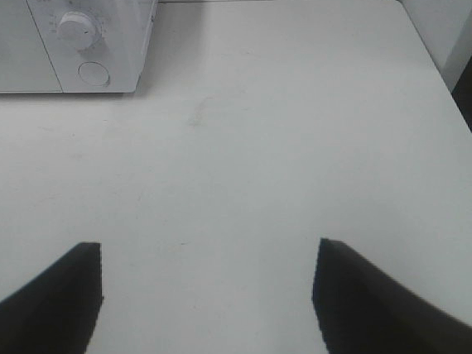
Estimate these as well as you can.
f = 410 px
Query: Tell me the distance from the camera to the microwave at (109, 23). (in m) No need to be exact. Return JSON.
Result: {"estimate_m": 0.45}
Query: Which side would I find the microwave at (109, 23) on relative to my fingers, left or right? Return JSON.
Result: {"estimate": "left"}
Query: Point the gripper at the microwave at (109, 23): going by the camera picture, up or down? Return JSON.
Result: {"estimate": "up"}
